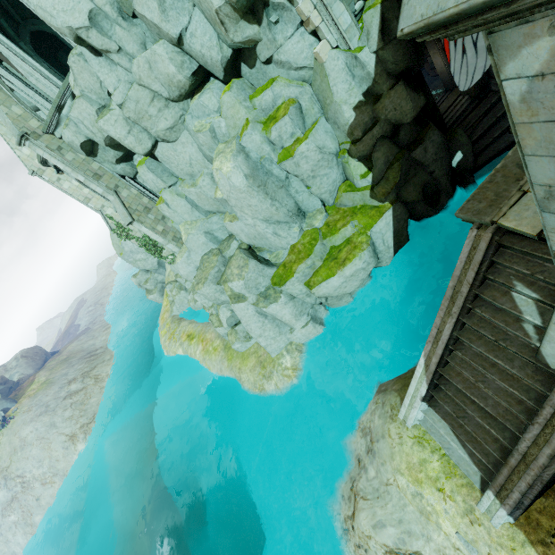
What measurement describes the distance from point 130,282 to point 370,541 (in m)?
65.3

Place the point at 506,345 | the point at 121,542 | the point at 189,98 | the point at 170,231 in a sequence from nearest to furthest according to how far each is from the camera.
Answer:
the point at 506,345, the point at 189,98, the point at 170,231, the point at 121,542

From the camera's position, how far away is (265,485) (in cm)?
1277

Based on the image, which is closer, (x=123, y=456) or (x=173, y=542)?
(x=173, y=542)

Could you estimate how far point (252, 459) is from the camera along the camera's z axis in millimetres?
14005

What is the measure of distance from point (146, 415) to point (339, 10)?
3536 centimetres

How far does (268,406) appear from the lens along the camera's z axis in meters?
14.9

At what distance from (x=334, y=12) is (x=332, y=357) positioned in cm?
1350

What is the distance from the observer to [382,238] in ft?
41.6

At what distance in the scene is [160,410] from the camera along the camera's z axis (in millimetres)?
23823

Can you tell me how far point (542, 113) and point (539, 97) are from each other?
0.16 metres

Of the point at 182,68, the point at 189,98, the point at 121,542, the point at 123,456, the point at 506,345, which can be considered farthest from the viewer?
the point at 123,456

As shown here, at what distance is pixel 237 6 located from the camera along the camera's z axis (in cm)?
929

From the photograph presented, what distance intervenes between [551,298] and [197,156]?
49.8 feet

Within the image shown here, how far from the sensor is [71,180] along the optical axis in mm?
22113

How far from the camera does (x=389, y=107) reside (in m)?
11.1

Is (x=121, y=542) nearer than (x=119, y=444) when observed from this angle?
Yes

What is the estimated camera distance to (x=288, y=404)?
14.2 m

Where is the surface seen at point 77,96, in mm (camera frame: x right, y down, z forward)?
(-9652, -8751, 13870)

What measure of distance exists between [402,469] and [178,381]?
66.6 ft

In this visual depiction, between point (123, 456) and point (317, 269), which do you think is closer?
point (317, 269)

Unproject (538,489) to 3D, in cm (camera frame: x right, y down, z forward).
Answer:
(510, 414, 555)

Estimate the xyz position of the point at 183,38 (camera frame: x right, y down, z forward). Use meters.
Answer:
(-3.56, -9.06, 10.93)
